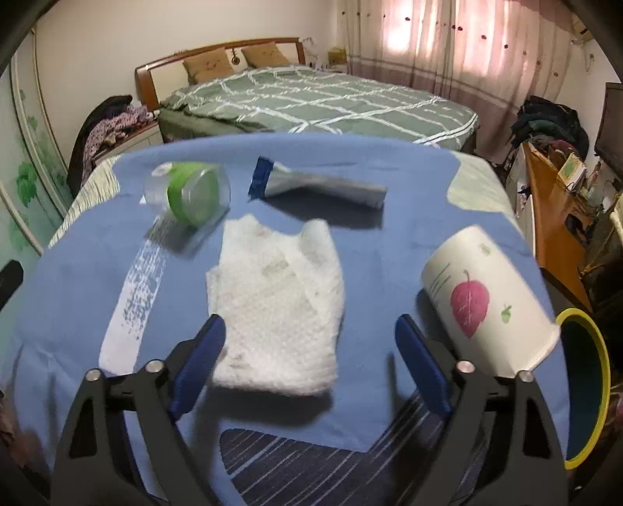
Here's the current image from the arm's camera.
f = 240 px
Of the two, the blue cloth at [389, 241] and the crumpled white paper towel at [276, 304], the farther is the blue cloth.
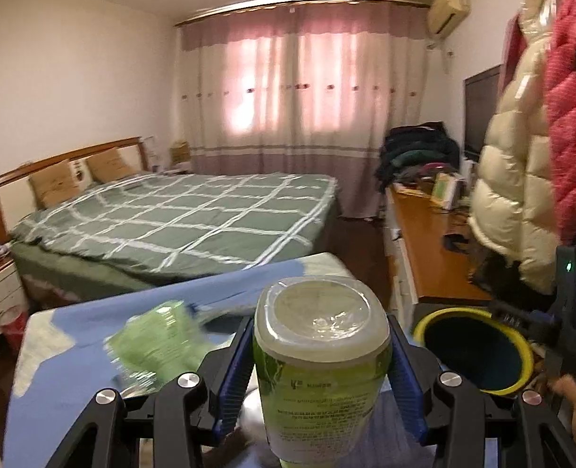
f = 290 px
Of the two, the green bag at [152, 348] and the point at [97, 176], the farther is the point at [97, 176].
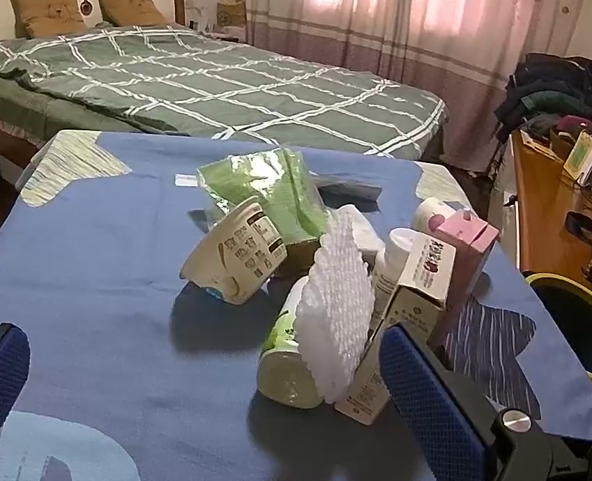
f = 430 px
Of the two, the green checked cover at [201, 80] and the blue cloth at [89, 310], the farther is the green checked cover.
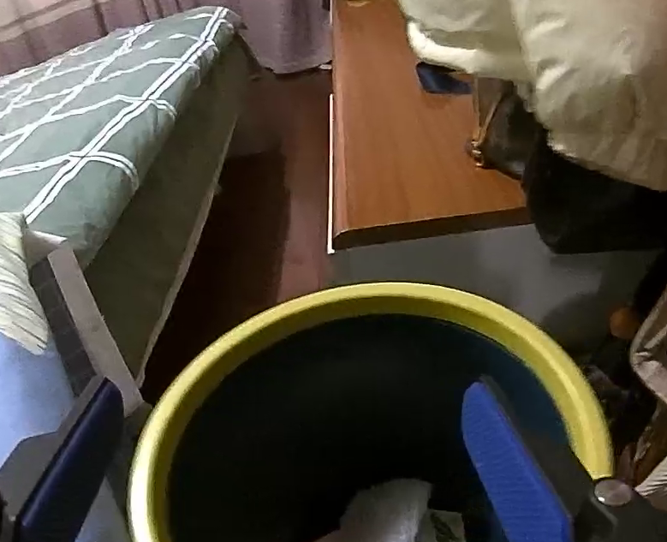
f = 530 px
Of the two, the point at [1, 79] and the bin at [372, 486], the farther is the point at [1, 79].
